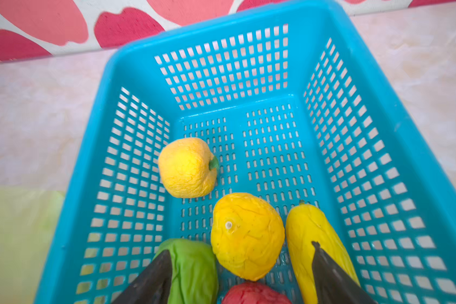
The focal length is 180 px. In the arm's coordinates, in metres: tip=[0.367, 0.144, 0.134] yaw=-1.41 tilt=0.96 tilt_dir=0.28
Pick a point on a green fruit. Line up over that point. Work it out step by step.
Green fruit: at (192, 275)
Where the gripper would land: (250, 257)
Error right in the picture ≈ -0.048 m
Error up in the picture ≈ -0.011 m
Picture right, in the arm's axes = (cos(yaw), sin(yaw)) = (cos(-1.41), sin(-1.41)) = (0.160, -0.987)
Picture up, in the arm's axes = (-sin(yaw), cos(yaw)) = (0.987, 0.160)
Move = error right × picture right + error up × picture up = -0.048 × (0.160, -0.987) + (-0.011) × (0.987, 0.160) = (-0.019, 0.046) m
Goal = tip + move = (0.367, 0.144) + (-0.019, 0.046) = (0.348, 0.190) m
Distance to move = √((-0.019)² + 0.046²) = 0.050 m
Lined up to begin with (within 0.02 m)? 0.050 ≥ 0.02, so no
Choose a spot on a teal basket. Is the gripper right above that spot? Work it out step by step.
Teal basket: at (343, 70)
Where the gripper would land: (250, 257)
Error right in the picture ≈ 0.097 m
Error up in the picture ≈ 0.147 m
Picture right, in the arm's axes = (cos(yaw), sin(yaw)) = (cos(-1.41), sin(-1.41)) = (0.160, -0.987)
Picture up, in the arm's axes = (-sin(yaw), cos(yaw)) = (0.987, 0.160)
Move = error right × picture right + error up × picture up = 0.097 × (0.160, -0.987) + 0.147 × (0.987, 0.160) = (0.161, -0.072) m
Goal = tip + move = (0.367, 0.144) + (0.161, -0.072) = (0.528, 0.072) m
Distance to move = √(0.161² + (-0.072)²) = 0.176 m
Lined up (within 0.02 m)? 0.176 ≥ 0.02, so no
